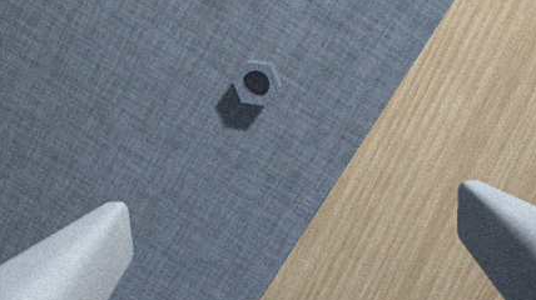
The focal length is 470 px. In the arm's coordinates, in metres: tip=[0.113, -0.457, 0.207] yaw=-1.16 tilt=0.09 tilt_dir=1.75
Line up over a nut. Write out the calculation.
Nut: pixel (248, 93)
Where the gripper would land: (308, 116)
Offset right in the image ~ -0.028 m
Offset up in the image ~ 0.014 m
Image right, in the arm's axes = (cos(yaw), sin(yaw)) = (cos(-1.16), sin(-1.16)) = (0.399, -0.917)
Image up, in the arm's axes = (-sin(yaw), cos(yaw)) = (0.917, 0.399)
Move = offset right * image right + offset up * image up = -0.028 * (0.399, -0.917) + 0.014 * (0.917, 0.399) = (0.002, 0.031) m
Target = tip + move = (0.113, -0.457) + (0.002, 0.031) = (0.115, -0.426) m
Distance to move = sqrt(0.002**2 + 0.031**2) = 0.031 m
Lined up already (within 0.02 m)? 0.031 >= 0.02, so no
